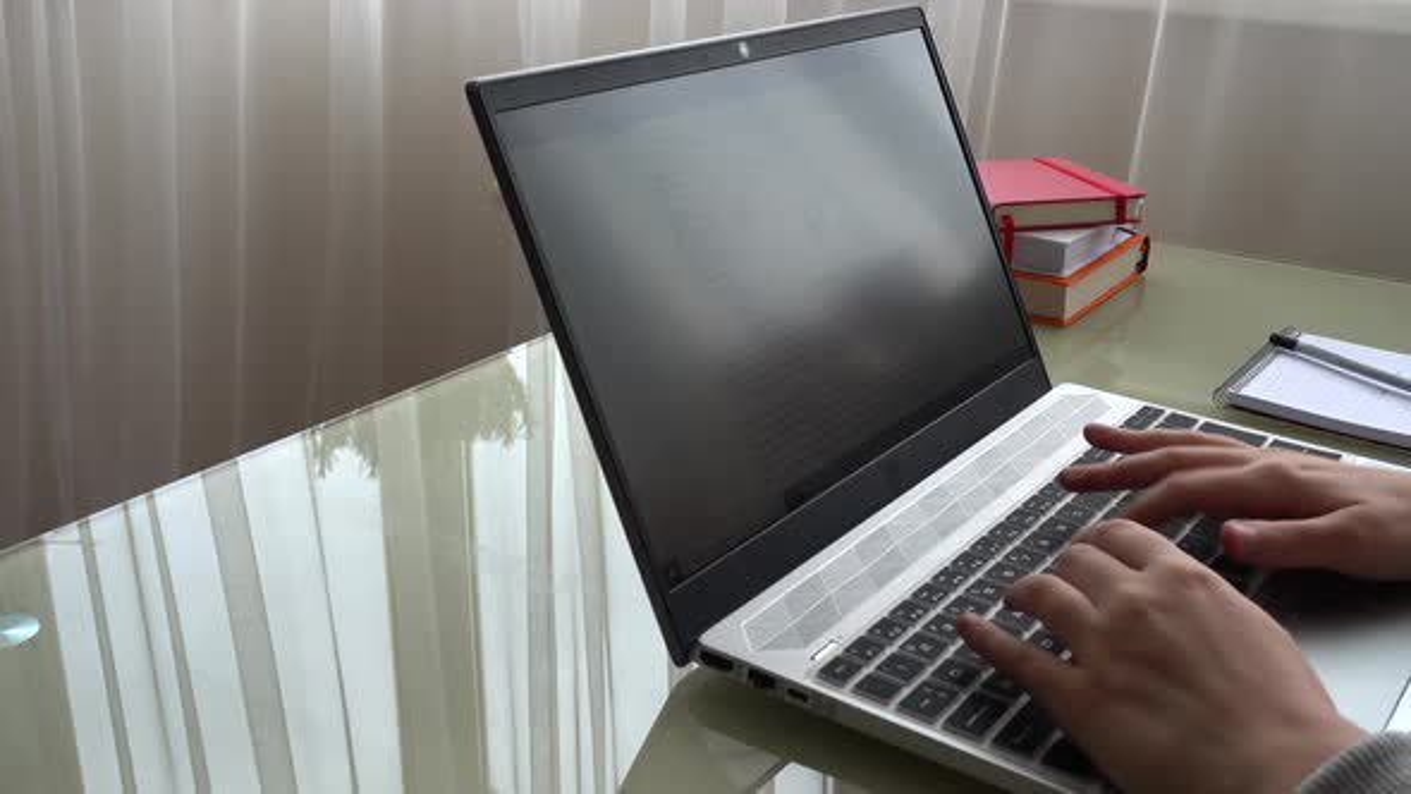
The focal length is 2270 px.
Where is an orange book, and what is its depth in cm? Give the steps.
Position in the image: (1082, 283)
Edges: (1024, 307), (1149, 254)
Apparent size = sqrt((1149 - 1024)**2 + (307 - 254)**2) = 136 px
Real size ~ 8.5 cm
Distance = focal length * real size / apparent size = 2270 * 8.5 / 136 = 141.9 cm
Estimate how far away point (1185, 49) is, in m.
1.87
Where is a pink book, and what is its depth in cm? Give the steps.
Position in the image: (1058, 194)
Edges: (986, 187), (1144, 204)
Apparent size = sqrt((1144 - 986)**2 + (204 - 187)**2) = 159 px
Real size ~ 10.1 cm
Distance = focal length * real size / apparent size = 2270 * 10.1 / 159 = 144.2 cm
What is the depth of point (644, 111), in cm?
102.9
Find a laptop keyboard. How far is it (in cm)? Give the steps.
Position in the image: (979, 584)
Edges: (883, 704), (1247, 431)
Apparent size = sqrt((1247 - 883)**2 + (704 - 431)**2) = 455 px
Real size ~ 19.3 cm
Distance = focal length * real size / apparent size = 2270 * 19.3 / 455 = 96.3 cm
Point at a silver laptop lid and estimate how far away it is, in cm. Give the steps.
Position in the image: (761, 288)
Edges: (713, 44), (809, 556)
Apparent size = sqrt((809 - 713)**2 + (556 - 44)**2) = 521 px
Real size ~ 24.2 cm
Distance = focal length * real size / apparent size = 2270 * 24.2 / 521 = 105.4 cm
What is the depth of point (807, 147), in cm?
111.8
